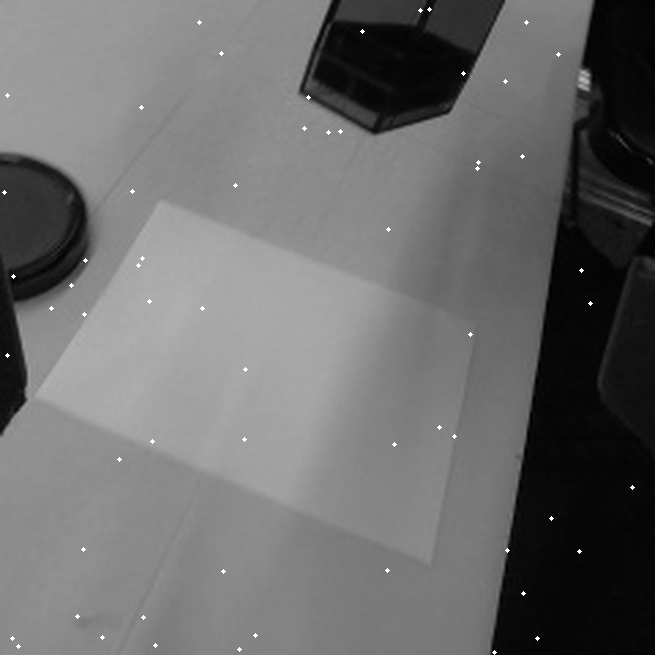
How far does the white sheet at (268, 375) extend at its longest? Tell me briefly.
Probably 0.147 m.
